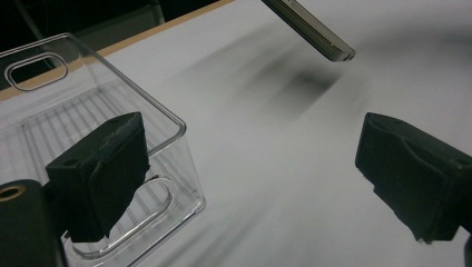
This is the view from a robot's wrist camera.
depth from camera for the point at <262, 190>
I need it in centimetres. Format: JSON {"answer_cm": 18.1}
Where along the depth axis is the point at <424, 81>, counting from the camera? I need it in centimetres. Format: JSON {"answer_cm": 26.1}
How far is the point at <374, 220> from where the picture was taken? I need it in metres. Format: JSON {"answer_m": 0.155}
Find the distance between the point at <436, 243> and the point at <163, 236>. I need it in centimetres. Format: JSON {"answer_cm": 16.9}
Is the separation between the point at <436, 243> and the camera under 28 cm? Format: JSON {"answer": true}
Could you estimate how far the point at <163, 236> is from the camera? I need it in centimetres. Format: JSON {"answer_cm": 16.2}
